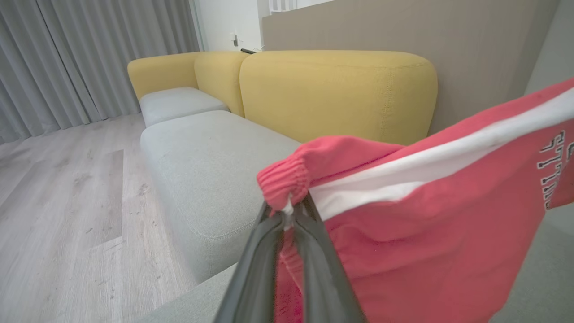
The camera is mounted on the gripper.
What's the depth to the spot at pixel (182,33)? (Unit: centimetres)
It's 286 centimetres away.
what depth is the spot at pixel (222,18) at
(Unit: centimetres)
I'd say 207 centimetres.
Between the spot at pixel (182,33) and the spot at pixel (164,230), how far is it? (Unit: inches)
I get 115 inches.
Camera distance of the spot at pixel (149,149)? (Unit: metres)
I'd estimate 1.04 metres.
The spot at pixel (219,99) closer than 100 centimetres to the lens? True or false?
false
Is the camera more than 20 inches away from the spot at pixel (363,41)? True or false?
true
